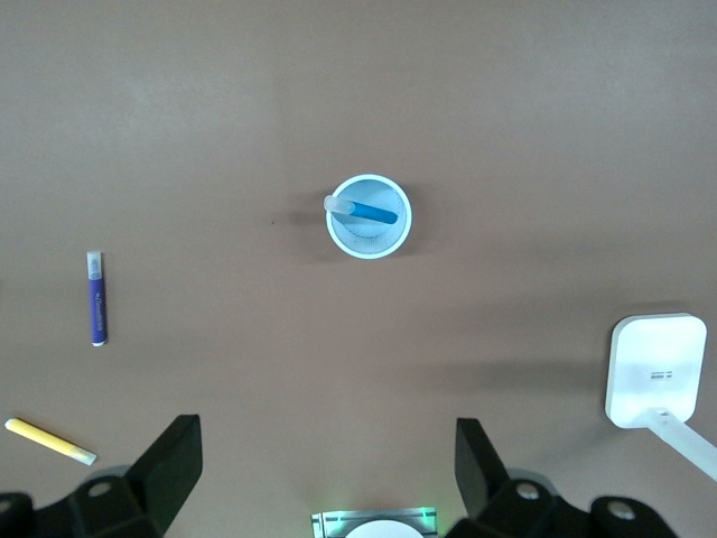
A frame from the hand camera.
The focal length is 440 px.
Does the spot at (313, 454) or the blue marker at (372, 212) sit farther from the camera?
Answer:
the spot at (313, 454)
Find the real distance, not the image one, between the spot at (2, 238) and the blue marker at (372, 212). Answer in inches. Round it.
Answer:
approximately 19 inches
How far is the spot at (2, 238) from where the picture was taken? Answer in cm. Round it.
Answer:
approximately 56 centimeters
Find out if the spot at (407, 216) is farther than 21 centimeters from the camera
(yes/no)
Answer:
yes
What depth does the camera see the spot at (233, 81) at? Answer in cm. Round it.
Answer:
approximately 51 centimeters
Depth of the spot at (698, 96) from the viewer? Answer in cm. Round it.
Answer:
approximately 52 centimeters
